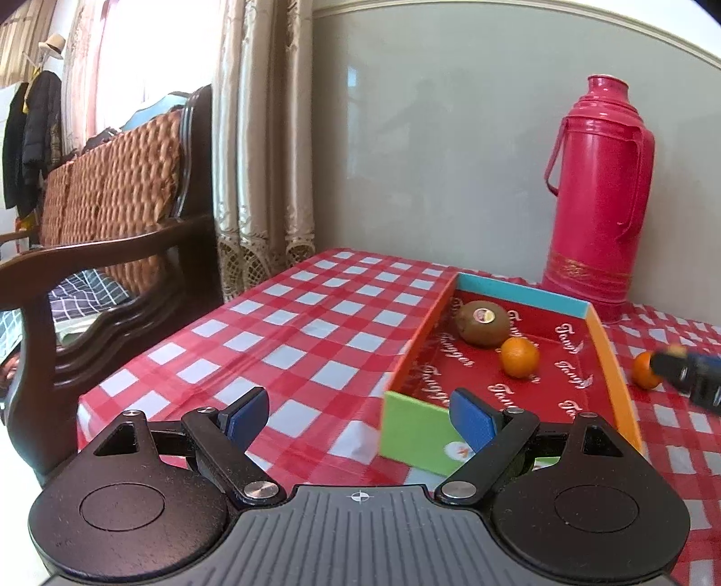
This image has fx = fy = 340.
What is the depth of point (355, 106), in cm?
59.3
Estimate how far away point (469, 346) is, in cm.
34.3
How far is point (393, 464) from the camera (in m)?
0.21
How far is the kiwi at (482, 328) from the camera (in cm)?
35.5
